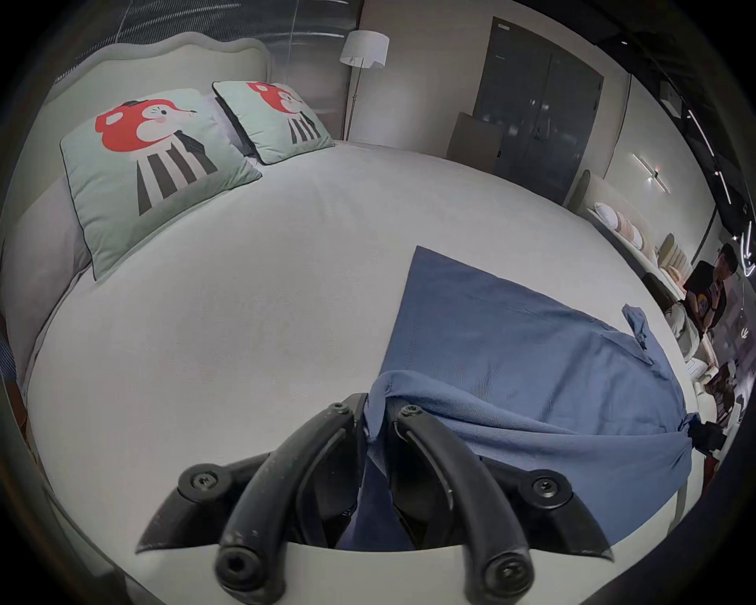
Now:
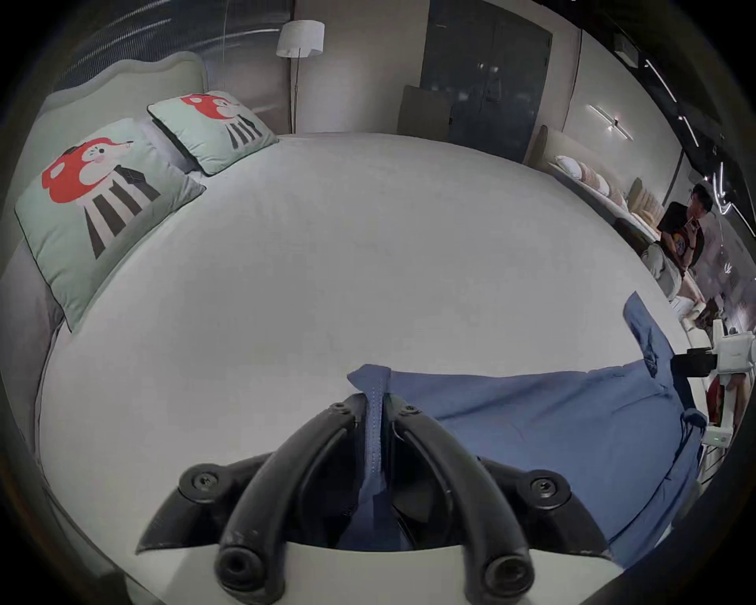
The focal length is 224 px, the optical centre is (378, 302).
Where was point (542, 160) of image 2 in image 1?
[582, 205]
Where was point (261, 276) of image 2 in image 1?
[315, 269]
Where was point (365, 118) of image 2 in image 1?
[417, 140]
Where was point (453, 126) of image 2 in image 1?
[500, 159]
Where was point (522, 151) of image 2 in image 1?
[563, 194]
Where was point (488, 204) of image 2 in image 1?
[531, 241]
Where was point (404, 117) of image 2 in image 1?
[455, 144]
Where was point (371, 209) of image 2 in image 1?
[426, 227]
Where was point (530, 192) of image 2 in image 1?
[570, 236]
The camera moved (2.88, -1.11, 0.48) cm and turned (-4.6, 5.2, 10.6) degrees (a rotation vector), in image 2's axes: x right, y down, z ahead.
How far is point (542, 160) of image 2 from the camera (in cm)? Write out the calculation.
Match in image 1: (582, 205)
Lens distortion: too large to triangulate
Estimated depth: about 181.4 cm
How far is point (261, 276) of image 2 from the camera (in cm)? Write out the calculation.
Match in image 1: (315, 269)
Lens distortion: too large to triangulate
Estimated depth: about 21.1 cm
